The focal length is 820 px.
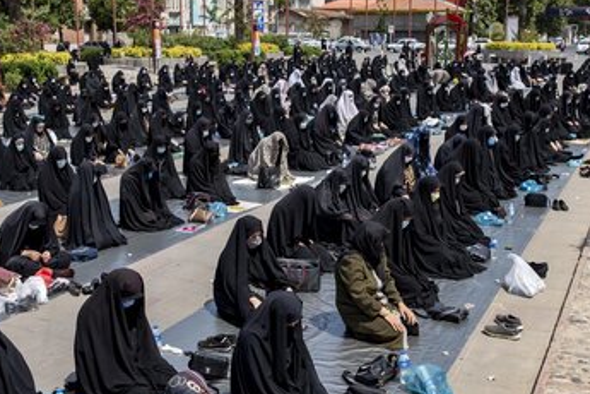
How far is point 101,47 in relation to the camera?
43.8 meters

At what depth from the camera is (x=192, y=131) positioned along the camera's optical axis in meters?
15.2

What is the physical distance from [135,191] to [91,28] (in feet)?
171

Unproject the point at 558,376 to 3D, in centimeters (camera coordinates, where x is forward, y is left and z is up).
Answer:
(739, -238, -162)

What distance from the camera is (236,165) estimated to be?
16683mm

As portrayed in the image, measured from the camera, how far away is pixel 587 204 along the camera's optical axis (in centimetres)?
1436

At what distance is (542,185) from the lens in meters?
15.3

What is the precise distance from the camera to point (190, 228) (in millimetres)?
12365

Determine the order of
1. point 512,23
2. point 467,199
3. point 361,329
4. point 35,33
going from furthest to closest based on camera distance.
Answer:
point 512,23 → point 35,33 → point 467,199 → point 361,329

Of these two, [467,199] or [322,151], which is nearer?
[467,199]

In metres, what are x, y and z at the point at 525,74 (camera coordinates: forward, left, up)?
(33.79, -9.46, 5.00)

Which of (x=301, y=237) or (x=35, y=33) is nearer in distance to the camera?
(x=301, y=237)

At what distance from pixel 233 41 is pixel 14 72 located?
60.9ft

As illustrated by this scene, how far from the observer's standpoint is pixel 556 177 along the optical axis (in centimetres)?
1648

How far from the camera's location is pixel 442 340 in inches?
327

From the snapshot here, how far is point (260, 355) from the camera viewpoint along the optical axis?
6015 mm

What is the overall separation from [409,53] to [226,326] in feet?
129

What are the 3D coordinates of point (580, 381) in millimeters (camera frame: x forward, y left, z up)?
(7289, -2549, -1642)

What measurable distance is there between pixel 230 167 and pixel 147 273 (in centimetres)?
646

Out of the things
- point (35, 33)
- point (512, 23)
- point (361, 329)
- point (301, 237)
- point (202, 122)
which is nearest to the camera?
point (361, 329)

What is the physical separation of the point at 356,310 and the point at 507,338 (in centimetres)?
162

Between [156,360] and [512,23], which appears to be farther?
[512,23]

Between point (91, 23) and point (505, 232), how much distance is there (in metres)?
51.7
